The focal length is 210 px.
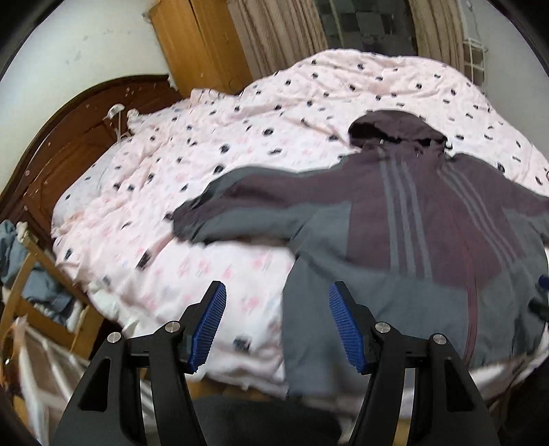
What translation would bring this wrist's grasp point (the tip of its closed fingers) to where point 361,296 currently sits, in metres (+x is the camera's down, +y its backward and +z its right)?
(0.022, -0.041, 0.077)

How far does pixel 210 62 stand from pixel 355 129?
59.47 inches

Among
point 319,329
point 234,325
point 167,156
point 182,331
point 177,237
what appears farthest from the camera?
point 167,156

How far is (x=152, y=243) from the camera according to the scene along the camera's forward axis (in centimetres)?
29.9

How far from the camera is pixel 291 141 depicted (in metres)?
0.479

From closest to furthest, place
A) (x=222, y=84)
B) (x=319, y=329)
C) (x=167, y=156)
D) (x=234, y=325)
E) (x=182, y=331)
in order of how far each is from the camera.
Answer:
(x=182, y=331) → (x=319, y=329) → (x=234, y=325) → (x=167, y=156) → (x=222, y=84)

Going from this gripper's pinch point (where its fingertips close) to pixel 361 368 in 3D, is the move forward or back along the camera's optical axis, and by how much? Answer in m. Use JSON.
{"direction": "back", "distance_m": 0.072}

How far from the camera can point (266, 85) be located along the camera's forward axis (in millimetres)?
746

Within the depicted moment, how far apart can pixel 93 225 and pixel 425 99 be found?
1.133 metres

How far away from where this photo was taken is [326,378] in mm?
156

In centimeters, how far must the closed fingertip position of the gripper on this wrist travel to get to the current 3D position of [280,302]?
8.1

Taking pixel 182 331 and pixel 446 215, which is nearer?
pixel 182 331

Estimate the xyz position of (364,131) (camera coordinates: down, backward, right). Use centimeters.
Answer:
(-20.3, -36.2, 18.1)

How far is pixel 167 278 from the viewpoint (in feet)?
0.866

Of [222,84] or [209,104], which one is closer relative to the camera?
[209,104]

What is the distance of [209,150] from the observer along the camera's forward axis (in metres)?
0.553

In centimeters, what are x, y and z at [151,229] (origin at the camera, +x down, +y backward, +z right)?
(-0.6, -34.4, -22.9)

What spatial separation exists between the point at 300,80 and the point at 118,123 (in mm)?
1072

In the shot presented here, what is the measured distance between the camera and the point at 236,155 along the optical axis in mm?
491

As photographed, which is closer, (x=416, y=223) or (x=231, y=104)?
(x=416, y=223)

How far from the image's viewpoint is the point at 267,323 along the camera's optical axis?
0.199 m

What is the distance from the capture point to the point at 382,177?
0.266 meters

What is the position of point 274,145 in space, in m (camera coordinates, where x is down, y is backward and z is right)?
(-0.209, -0.477, -0.001)

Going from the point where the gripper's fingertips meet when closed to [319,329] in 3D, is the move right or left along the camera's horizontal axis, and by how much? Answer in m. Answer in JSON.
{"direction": "right", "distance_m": 0.041}

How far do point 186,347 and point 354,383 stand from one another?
0.525ft

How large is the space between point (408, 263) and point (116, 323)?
0.495 m

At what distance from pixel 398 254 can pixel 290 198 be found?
0.464 feet
